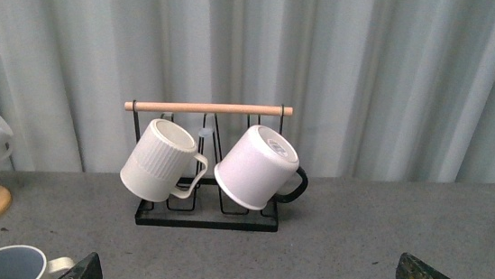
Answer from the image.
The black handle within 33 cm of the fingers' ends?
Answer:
no
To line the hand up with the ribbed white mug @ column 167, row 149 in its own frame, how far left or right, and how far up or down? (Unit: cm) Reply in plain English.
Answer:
Shift 7.0 cm to the left and 13.5 cm down.
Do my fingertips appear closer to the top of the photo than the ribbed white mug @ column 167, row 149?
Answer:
No.
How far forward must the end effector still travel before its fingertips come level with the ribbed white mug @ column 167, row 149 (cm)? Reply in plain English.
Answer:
Estimated 36.3 cm.
